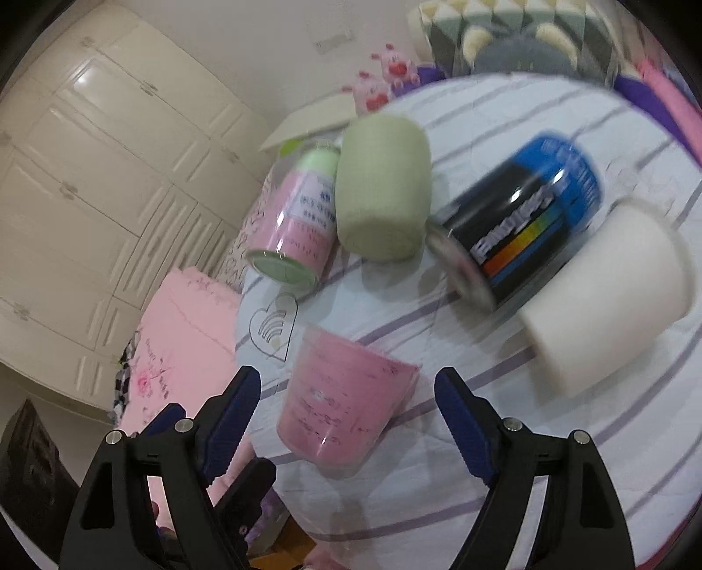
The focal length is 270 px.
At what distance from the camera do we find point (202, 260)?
160.9 centimetres

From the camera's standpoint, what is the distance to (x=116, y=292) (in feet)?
3.929

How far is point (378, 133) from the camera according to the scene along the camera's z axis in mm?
179

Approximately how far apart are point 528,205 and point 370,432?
0.461 feet

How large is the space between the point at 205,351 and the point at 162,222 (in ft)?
3.903

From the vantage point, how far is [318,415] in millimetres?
124

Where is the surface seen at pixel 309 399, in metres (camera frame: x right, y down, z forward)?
(-0.019, 0.049, 0.128)

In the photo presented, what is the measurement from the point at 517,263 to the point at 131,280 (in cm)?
180.9

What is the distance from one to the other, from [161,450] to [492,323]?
0.568ft

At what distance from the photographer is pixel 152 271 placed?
53.48 inches

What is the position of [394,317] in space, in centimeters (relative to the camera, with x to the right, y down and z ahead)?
(3.4, 1.2, 18.8)

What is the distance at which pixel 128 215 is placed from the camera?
116.1cm

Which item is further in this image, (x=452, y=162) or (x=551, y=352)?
(x=452, y=162)

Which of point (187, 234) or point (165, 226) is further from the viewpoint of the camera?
point (187, 234)

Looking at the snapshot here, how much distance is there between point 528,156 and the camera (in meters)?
0.111

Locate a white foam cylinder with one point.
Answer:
(610, 290)

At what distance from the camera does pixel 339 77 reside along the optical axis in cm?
107.0

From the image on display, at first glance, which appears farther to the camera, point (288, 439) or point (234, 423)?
point (288, 439)
